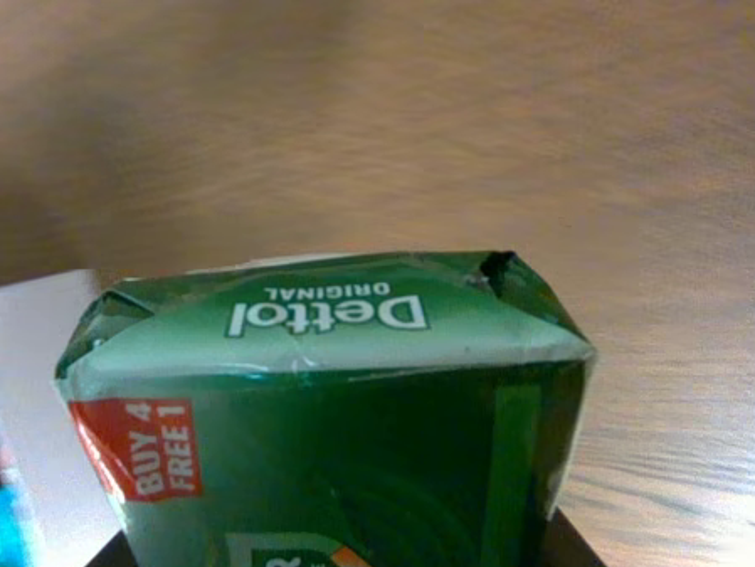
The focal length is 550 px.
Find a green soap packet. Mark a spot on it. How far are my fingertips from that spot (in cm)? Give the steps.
Where the fingertips would meet: pixel (310, 501), depth ≈ 9.5 cm
Green soap packet: pixel (325, 402), depth ≈ 5.5 cm
Forward = object depth - fingertip depth = 5.5 - 9.5 = -4.0 cm
Right of the fingertips ≈ 0.2 cm
Down from the fingertips ≈ -2.5 cm
Total distance = √(forward² + right² + down²) = √((-4.0)² + 0.2² + (-2.5)²) = 4.7 cm
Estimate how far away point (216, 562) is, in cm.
6.2
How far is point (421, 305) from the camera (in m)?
0.06
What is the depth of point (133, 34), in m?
0.29
